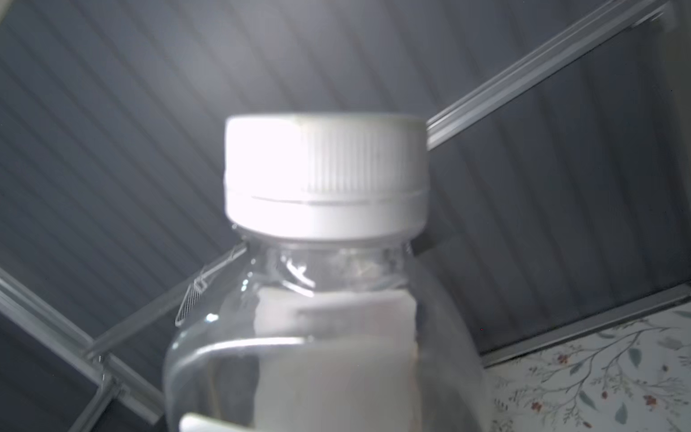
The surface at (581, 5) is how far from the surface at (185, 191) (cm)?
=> 60.4 cm
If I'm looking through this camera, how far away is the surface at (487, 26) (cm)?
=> 38.6 cm
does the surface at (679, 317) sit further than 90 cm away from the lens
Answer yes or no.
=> No
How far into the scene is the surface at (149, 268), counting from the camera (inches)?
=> 23.3 in
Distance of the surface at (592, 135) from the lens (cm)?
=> 45.1 cm
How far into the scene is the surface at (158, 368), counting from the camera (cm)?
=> 74.2 cm
